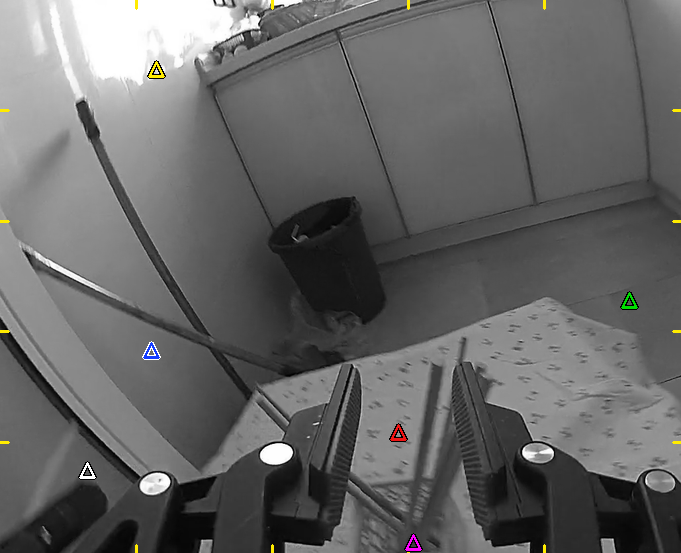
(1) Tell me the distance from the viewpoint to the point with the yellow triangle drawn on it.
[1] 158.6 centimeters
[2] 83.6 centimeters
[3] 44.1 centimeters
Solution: 2
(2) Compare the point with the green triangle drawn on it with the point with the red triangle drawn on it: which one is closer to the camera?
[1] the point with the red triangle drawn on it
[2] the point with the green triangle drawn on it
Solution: 1
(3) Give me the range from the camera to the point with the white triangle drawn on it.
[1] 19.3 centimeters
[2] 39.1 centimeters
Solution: 2
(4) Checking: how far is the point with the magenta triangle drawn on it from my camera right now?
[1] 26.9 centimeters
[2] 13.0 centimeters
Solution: 1
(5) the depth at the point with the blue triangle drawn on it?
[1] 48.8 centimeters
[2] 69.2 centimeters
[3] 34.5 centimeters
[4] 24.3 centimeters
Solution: 2
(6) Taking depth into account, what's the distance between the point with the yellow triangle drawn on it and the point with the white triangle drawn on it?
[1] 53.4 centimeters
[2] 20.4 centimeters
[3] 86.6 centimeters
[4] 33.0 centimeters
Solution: 3
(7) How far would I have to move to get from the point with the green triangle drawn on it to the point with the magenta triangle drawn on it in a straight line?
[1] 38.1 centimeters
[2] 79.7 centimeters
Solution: 2
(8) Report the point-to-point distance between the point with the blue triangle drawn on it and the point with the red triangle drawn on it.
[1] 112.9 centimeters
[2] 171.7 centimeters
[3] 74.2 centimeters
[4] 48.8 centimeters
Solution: 4
